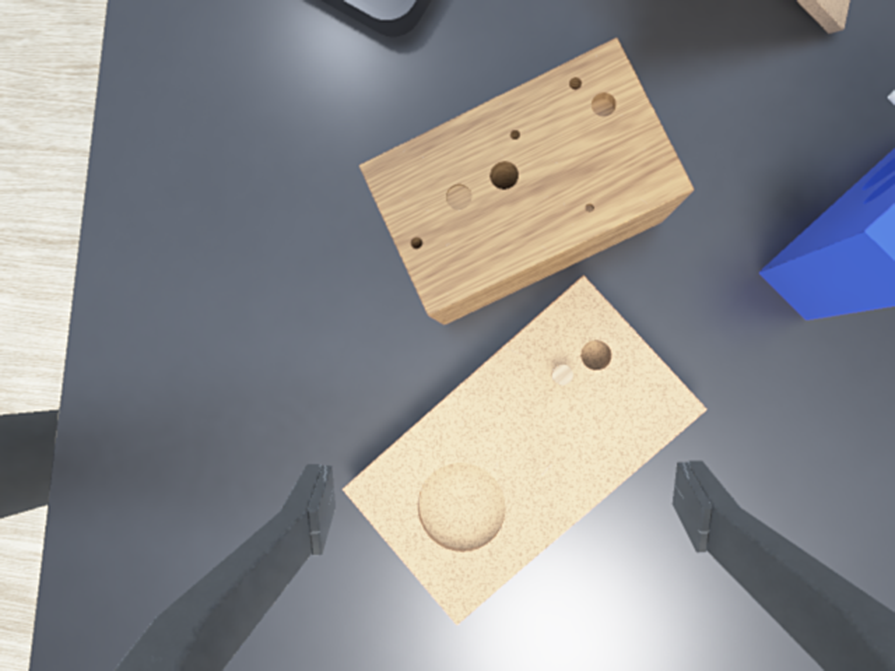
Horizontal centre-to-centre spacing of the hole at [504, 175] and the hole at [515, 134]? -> 0.022 m
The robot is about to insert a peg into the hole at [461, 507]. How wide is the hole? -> 0.052 m
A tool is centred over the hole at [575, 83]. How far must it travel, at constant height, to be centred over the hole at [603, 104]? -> 0.019 m
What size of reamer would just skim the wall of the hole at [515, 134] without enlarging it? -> 0.006 m
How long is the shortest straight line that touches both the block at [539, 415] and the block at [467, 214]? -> 0.012 m
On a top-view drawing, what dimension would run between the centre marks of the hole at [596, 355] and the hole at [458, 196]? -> 0.113 m
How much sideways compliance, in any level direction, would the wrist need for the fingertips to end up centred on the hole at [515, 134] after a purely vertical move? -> 0.152 m
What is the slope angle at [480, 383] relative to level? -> 0 deg
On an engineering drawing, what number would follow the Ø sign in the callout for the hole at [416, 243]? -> 0.007 m
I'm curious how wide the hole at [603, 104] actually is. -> 0.013 m
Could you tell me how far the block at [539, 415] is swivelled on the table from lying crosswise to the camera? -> 41 deg
